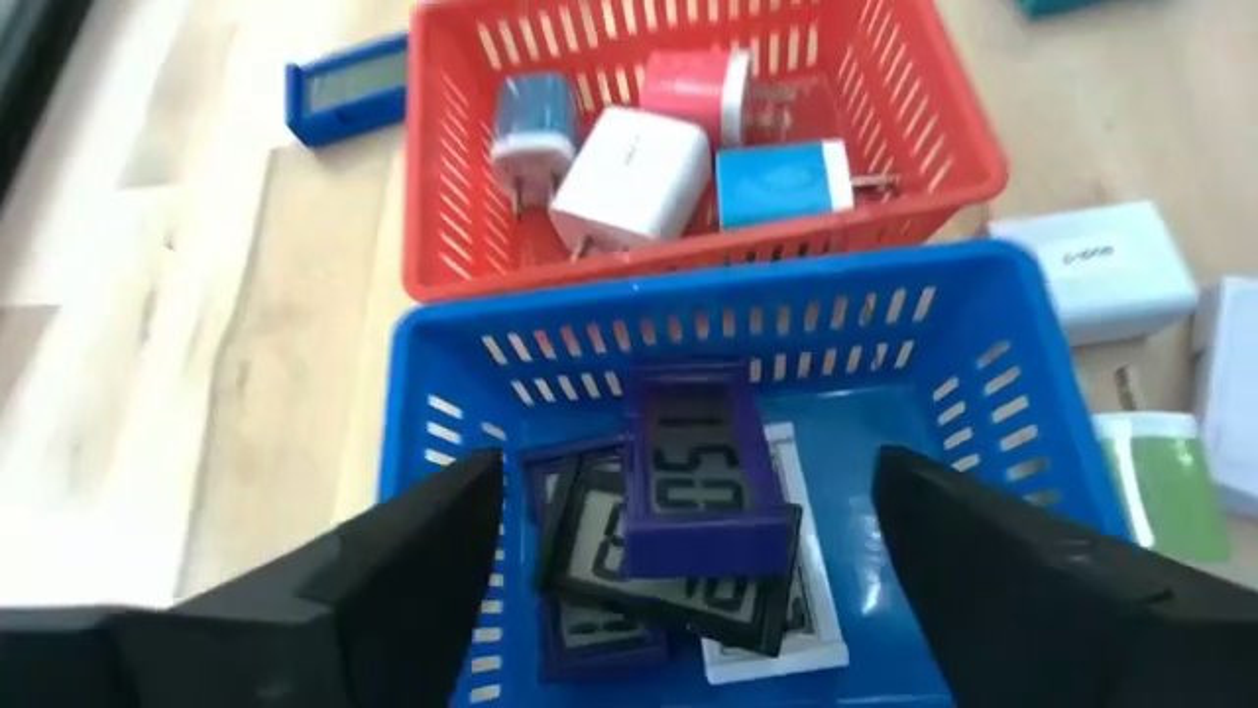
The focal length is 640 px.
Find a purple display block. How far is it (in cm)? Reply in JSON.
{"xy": [710, 518], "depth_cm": 13.4}
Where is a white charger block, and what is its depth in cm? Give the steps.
Location: (1107, 252)
Edge pixels: (1087, 209), (1105, 341)
Apparent size = sqrt((1105 - 1087)^2 + (341 - 209)^2) = 133 px
Actual size: about 3.8 cm
Depth = focal length * actual size / apparent size = 640 * 3.8 / 133 = 18.3 cm
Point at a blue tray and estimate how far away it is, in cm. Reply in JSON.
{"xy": [897, 343], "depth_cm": 17.5}
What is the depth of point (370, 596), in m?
0.06
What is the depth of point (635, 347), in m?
0.17
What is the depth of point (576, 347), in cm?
18.6
